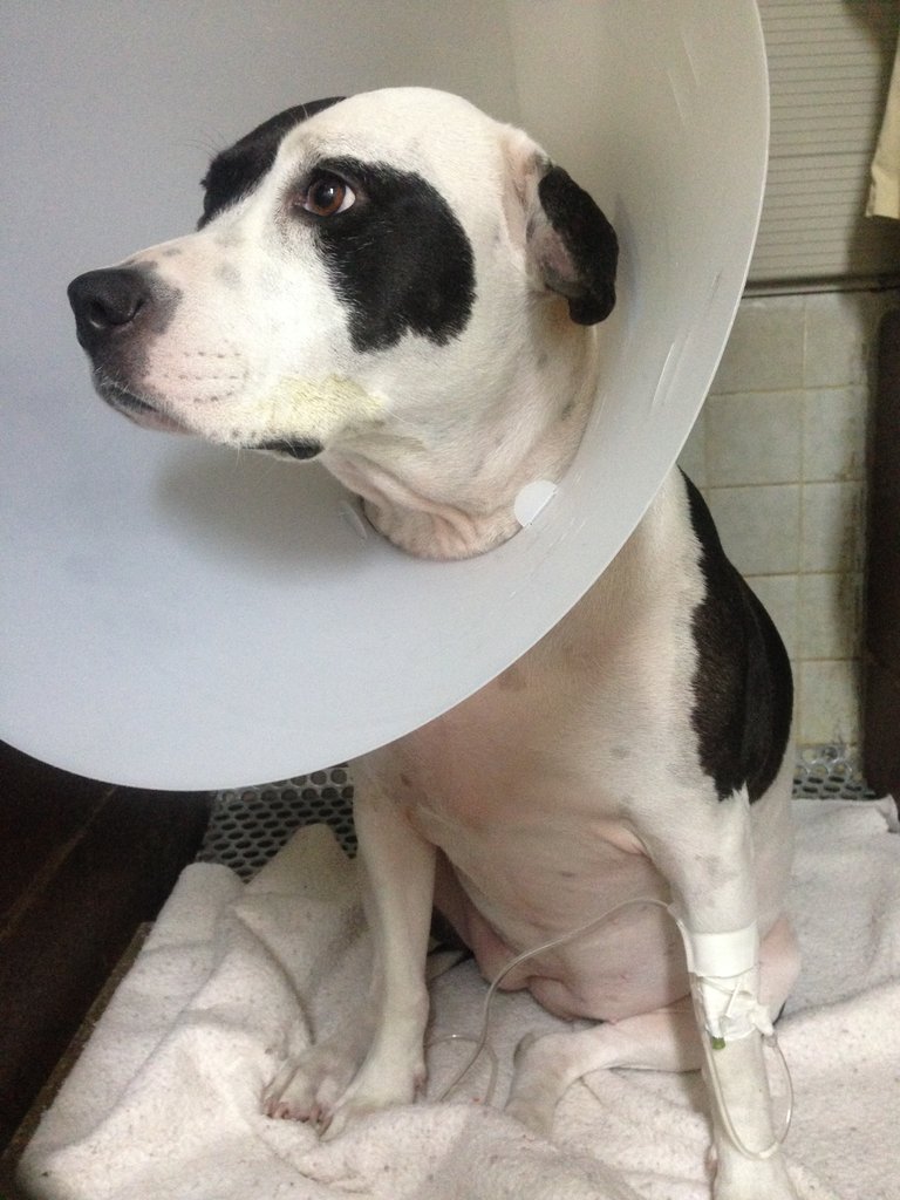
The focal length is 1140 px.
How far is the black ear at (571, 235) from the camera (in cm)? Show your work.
Opposite edges: (574, 181), (574, 323)
Physical span ≈ 7.2 cm
Span in the image = 323 - 181 = 142 px
Depth = focal length × physical span / span in the image = 1140 × 7.2 / 142 = 57.8 cm
